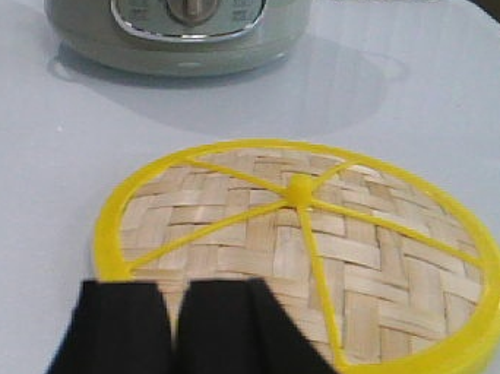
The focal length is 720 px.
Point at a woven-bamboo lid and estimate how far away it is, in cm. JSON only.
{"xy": [383, 269], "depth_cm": 34.9}
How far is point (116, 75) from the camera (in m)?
0.627
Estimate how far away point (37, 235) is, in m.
0.418
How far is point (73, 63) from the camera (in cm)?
64.7
